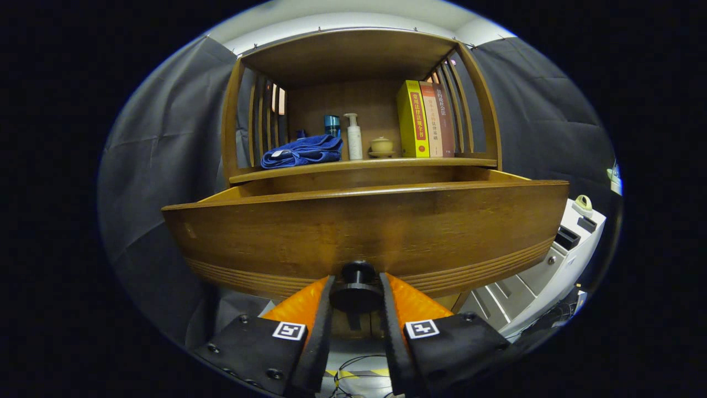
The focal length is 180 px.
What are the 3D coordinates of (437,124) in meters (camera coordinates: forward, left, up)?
(0.438, -0.228, 0.272)

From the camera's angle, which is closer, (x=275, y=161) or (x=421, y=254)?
(x=421, y=254)

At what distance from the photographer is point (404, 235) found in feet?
0.452

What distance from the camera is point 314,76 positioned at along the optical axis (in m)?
0.485

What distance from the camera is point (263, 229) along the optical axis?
0.139 m

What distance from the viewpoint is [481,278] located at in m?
0.149

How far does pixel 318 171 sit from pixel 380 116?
0.445 metres

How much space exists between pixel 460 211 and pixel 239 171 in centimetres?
43.7

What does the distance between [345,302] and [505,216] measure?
0.162 m

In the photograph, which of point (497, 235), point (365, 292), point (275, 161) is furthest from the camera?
point (275, 161)

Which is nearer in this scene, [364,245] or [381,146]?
[364,245]

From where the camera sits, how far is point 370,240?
140 mm

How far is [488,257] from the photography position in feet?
0.473

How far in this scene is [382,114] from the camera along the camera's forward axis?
0.589 metres

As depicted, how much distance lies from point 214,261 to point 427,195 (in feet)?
0.793

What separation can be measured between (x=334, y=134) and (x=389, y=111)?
23.2 cm

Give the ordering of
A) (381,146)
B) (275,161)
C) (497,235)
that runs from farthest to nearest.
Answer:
(381,146)
(275,161)
(497,235)

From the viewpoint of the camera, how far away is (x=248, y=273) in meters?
0.157

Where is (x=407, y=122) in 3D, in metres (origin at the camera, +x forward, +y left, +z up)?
(0.489, -0.153, 0.296)

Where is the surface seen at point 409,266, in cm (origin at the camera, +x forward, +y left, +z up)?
(14.8, -4.5, -6.1)

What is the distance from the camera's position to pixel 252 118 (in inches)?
14.99

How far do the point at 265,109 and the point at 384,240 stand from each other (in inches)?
23.34

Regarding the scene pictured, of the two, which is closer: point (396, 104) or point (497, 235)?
point (497, 235)
